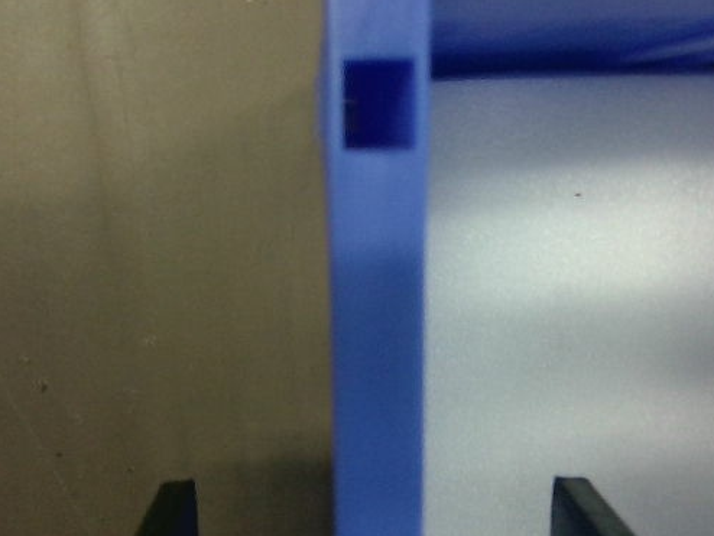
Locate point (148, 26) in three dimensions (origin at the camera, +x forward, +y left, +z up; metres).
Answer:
(0.197, 0.062, 0.072)

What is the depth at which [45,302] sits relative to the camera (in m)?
0.213

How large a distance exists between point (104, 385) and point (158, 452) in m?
0.030

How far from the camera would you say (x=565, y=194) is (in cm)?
20.8

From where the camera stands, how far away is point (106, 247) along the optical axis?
0.210 m

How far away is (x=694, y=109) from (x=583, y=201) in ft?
0.142

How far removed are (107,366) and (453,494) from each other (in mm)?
123

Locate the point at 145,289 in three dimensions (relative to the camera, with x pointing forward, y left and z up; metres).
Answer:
(0.214, 0.069, -0.007)

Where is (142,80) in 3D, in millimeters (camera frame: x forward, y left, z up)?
(200, 65, 57)

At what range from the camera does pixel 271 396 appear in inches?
8.85

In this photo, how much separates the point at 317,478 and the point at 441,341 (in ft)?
0.222

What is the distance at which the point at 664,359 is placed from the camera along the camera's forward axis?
22.1 centimetres

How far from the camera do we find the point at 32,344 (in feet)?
0.707

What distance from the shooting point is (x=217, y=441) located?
0.746 ft

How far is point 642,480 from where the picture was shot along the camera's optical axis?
9.02 inches

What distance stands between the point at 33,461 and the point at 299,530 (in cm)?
9.5

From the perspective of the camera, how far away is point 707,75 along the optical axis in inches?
8.12

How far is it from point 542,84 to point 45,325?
0.174 m
